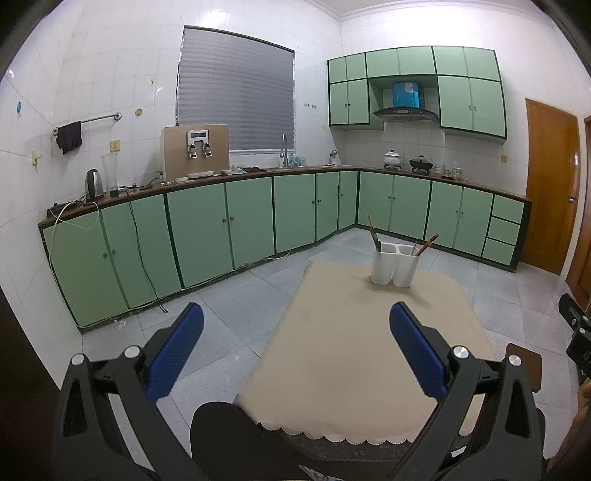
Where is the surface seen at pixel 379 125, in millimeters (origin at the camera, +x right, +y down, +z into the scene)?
(1145, -1621, 2707)

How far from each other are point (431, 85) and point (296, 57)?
1777mm

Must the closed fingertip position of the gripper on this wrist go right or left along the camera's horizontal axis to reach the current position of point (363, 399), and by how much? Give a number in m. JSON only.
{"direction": "right", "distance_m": 0.126}

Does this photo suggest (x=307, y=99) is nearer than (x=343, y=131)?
Yes

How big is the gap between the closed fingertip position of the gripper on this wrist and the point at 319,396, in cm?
34.9

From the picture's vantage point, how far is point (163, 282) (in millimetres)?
1358

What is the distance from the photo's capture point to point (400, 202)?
2469mm

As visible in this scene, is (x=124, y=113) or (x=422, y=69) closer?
(x=124, y=113)

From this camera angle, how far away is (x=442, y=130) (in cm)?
198.1

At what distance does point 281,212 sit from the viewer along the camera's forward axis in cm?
198.5

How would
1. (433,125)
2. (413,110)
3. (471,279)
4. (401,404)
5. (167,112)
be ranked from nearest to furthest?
(401,404) < (167,112) < (471,279) < (413,110) < (433,125)

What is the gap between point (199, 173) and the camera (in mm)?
1562

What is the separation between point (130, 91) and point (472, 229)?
349.2cm

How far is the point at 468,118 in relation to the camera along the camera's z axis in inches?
63.84

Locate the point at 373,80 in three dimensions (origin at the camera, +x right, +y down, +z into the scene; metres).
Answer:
(0.999, -2.109, 2.284)

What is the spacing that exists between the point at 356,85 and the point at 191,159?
92.57 inches

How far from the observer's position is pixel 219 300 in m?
1.50

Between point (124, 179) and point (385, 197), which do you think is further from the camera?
point (385, 197)

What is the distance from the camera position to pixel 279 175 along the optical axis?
186.3cm

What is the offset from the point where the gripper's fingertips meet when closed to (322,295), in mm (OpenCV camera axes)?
(78, 126, 553)

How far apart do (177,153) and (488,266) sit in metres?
3.10

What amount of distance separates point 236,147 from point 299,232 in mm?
1074

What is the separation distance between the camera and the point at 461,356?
6.3 cm

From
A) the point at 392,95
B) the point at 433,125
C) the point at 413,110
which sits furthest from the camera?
the point at 392,95

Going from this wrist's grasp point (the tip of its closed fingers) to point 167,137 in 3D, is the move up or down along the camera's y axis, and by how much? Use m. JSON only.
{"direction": "up", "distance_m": 0.789}

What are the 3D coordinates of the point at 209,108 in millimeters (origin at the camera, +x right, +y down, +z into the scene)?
(-815, -1251, 1744)

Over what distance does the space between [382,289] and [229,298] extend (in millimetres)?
1145
